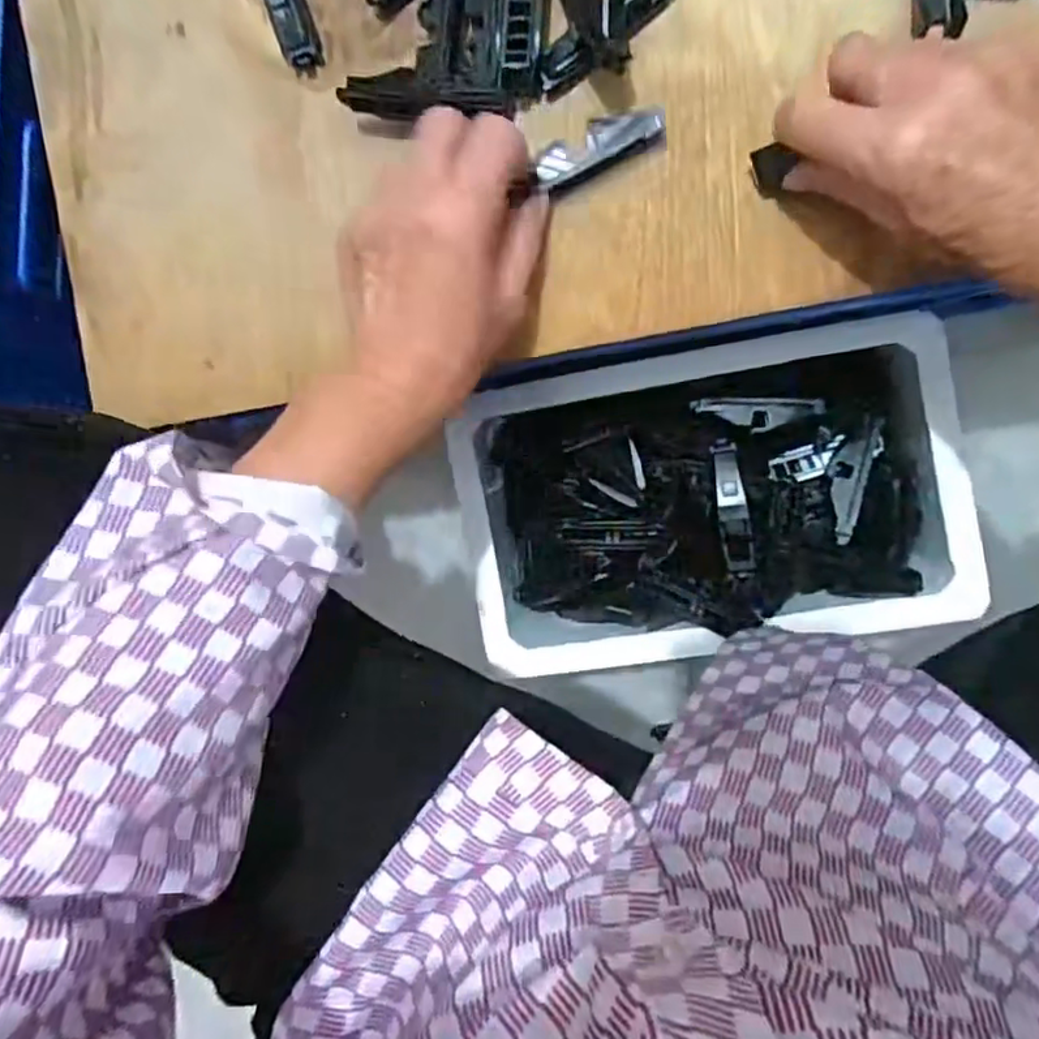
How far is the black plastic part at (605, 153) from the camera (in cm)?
35.7
